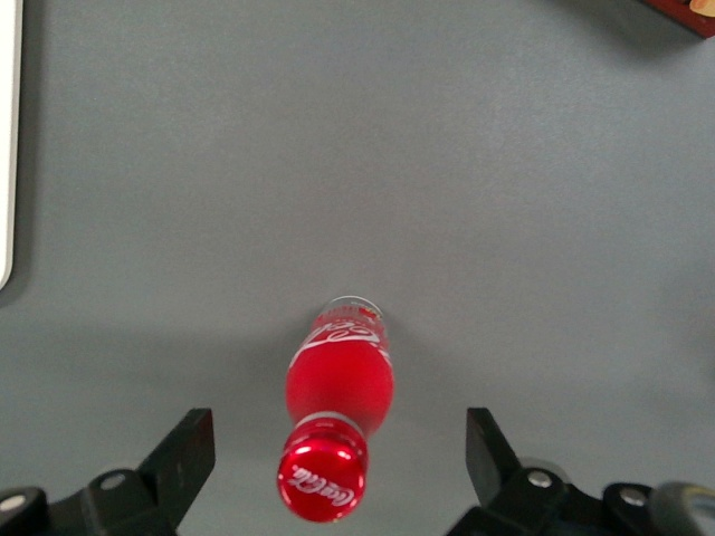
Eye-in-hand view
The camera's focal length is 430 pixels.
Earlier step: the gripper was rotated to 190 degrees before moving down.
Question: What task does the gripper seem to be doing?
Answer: Reaching to grasp the bottle

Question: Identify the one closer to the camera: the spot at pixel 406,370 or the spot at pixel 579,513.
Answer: spot at pixel 579,513

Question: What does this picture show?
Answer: A red Coca-Cola bottle stands on a plain grey surface between two black gripper fingers, with parts of other objects at the edges.

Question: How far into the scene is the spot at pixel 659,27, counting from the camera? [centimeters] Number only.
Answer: 29.7

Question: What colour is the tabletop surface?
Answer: The surface is grey.

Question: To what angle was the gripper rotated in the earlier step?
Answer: 190 degrees

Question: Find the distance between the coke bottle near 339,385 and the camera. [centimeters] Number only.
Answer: 18.9

